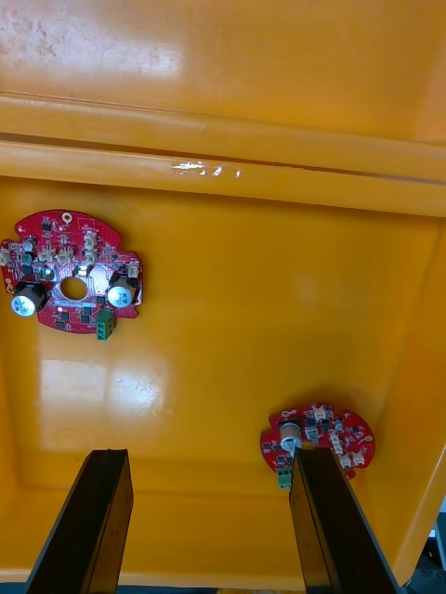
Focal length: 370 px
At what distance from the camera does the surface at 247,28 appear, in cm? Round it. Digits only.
20
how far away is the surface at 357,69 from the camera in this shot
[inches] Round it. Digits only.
8
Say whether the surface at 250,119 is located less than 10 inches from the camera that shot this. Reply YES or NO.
YES.
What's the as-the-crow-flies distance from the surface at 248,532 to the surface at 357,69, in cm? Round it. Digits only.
35
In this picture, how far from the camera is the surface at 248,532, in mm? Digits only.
301
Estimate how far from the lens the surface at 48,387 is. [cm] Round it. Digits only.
28
